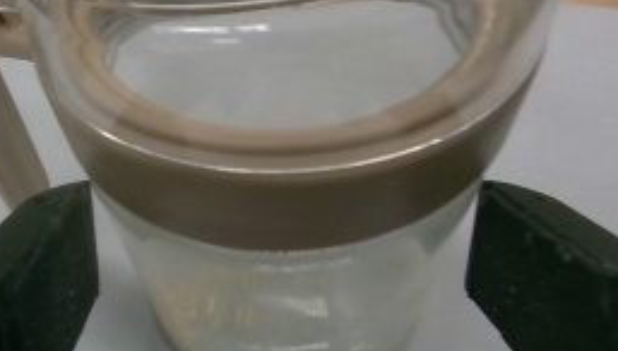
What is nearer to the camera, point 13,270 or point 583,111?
point 13,270

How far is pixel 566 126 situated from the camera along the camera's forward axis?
0.19 m

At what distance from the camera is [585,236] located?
0.08 meters

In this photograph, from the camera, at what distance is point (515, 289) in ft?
0.30

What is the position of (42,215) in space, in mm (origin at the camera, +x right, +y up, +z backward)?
(-43, -6, -80)

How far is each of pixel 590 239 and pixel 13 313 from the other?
3.22 inches

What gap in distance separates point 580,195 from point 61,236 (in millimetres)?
151

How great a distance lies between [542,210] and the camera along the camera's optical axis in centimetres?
9.0

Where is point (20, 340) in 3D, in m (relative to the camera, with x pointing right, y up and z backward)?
(-0.038, -0.022, -0.065)

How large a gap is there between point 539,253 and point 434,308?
6.1cm

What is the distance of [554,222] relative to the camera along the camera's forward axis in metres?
0.09

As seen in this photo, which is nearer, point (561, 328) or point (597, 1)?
point (561, 328)

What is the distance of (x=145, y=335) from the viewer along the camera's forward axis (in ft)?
0.46

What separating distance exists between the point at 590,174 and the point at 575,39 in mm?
66

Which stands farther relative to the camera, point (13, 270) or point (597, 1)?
point (597, 1)

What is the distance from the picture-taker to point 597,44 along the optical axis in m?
0.21

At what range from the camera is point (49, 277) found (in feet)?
0.24
